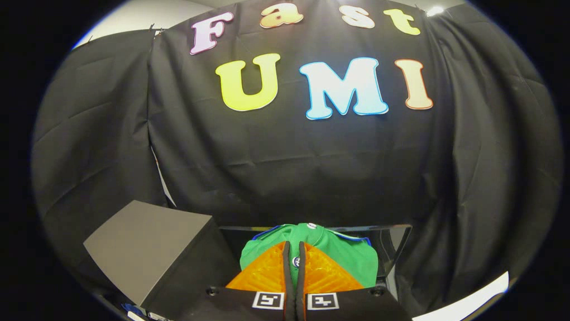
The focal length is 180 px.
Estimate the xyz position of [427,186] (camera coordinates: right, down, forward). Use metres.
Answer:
(0.796, 0.160, 0.766)

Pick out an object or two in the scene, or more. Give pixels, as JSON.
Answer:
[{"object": "green garment", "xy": [339, 247]}]

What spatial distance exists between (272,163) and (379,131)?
0.520m

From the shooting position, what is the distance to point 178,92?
30.27 inches

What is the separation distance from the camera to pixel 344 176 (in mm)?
788

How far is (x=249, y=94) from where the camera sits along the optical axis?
0.783m

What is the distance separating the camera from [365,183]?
77.9 centimetres

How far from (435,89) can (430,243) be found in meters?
0.979

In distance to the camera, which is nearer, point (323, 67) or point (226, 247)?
point (226, 247)

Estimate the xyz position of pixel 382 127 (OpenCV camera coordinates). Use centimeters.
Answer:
(42.4, -17.4, 69.4)

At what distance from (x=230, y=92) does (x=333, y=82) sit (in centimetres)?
48.1

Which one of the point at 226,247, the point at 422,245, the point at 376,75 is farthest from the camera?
the point at 422,245

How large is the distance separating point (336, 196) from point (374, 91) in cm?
58.8

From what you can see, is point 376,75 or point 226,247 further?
point 376,75

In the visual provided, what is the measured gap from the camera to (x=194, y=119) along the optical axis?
0.821 m

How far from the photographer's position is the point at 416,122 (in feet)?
2.143

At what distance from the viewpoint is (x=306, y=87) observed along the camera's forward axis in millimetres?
728

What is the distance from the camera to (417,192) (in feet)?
2.597
